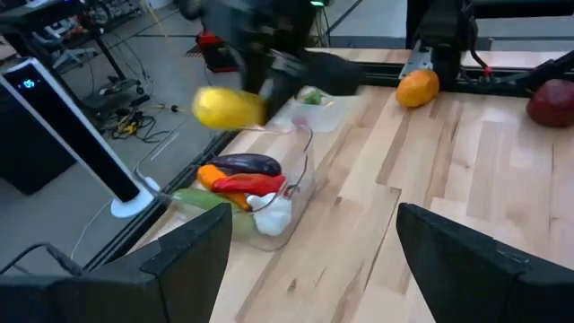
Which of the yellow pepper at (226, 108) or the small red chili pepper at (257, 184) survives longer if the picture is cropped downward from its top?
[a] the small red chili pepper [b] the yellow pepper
[a]
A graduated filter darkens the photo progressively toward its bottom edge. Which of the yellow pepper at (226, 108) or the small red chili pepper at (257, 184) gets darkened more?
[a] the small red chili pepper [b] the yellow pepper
[a]
